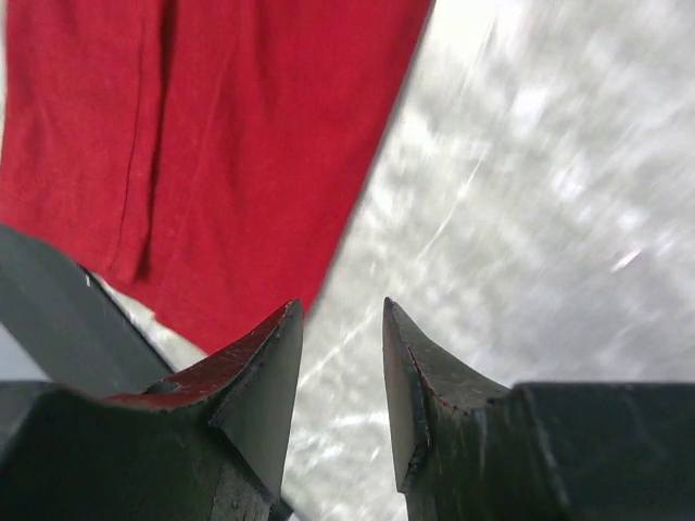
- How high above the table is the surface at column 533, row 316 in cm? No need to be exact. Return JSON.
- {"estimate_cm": 0}
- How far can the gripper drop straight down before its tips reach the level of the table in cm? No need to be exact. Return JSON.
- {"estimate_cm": 9}
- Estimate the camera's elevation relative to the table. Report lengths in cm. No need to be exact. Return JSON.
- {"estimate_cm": 22}
